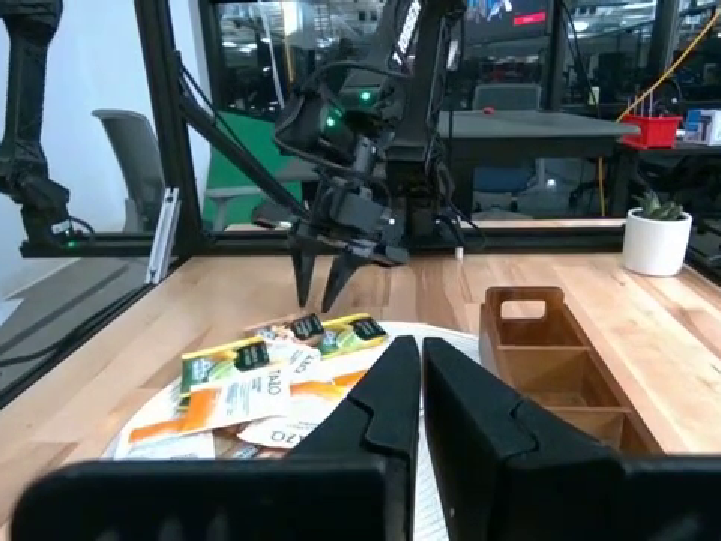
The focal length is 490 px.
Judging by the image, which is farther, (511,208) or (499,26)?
(511,208)

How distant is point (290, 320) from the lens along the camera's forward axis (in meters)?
0.54

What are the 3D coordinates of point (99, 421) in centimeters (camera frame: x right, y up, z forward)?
(-20.8, -12.1, 39.5)

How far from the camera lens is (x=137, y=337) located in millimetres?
528

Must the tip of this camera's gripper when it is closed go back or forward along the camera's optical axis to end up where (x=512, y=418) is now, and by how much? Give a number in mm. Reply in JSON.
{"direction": "back", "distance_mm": 42}

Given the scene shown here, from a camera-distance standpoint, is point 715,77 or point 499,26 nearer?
point 499,26

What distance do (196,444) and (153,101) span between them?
0.52 m

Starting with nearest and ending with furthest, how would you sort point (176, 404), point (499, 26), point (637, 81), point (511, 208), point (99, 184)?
point (176, 404) < point (499, 26) < point (99, 184) < point (637, 81) < point (511, 208)

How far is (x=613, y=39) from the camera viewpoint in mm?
3634

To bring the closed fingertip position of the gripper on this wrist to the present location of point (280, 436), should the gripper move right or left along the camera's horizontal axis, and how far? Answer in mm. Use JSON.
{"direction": "left", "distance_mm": 71}

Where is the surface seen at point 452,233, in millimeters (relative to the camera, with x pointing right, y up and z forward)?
(140, 56, 734)

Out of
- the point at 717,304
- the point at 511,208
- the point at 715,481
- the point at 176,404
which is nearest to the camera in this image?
the point at 715,481

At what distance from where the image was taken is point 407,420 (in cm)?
6.7

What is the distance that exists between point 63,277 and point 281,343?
317.7cm

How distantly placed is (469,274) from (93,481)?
0.64m

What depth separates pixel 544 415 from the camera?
67 mm

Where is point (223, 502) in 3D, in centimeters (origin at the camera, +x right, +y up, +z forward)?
(-1.0, -1.7, 3.5)

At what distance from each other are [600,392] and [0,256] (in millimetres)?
3235

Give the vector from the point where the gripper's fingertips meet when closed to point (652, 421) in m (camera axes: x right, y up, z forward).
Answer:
(0.206, -0.095, 0.248)

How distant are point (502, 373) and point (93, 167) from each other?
11.016 feet

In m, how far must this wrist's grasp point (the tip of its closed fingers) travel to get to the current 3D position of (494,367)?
0.28

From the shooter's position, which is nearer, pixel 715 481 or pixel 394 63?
pixel 715 481

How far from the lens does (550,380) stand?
0.37 m

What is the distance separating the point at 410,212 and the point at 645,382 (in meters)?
0.40

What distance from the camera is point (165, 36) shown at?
0.66m

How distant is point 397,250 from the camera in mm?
566

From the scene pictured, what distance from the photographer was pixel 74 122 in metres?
2.97
